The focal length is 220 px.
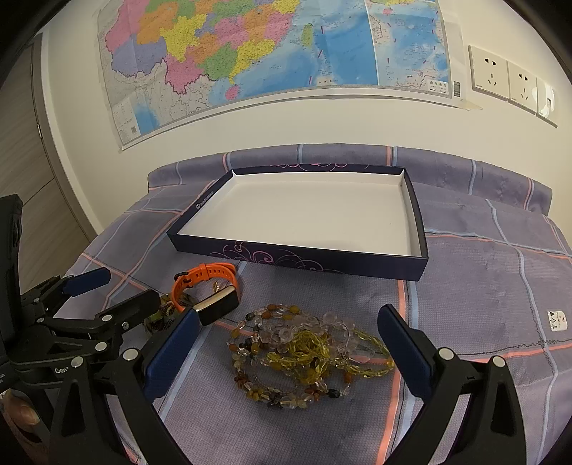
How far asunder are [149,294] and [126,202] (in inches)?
35.16

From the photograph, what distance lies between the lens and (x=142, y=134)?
489 mm

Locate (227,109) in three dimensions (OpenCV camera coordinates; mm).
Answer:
(-127, -292, 384)

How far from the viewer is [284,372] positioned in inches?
5.52

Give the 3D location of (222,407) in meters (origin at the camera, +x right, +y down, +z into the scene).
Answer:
(-0.047, 0.118, 0.125)

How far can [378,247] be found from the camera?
21.8cm

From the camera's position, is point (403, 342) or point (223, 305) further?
point (223, 305)

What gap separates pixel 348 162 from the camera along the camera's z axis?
36.0 cm

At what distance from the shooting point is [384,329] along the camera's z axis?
0.095m

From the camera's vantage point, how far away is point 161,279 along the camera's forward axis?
0.780ft

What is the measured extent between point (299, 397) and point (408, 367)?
0.085 metres

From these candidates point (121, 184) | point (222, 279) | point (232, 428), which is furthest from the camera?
point (121, 184)

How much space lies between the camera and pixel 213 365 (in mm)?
153

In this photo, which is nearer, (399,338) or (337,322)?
(399,338)

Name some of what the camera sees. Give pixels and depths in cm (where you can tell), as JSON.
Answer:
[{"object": "shallow dark-blue box", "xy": [297, 256], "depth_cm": 20.4}, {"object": "orange watch band", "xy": [204, 277]}, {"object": "purple checked bedspread", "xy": [493, 286]}]

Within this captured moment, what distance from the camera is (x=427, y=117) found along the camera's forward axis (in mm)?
272

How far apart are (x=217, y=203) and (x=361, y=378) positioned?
1.053 ft

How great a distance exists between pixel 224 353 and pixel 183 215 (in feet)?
0.677
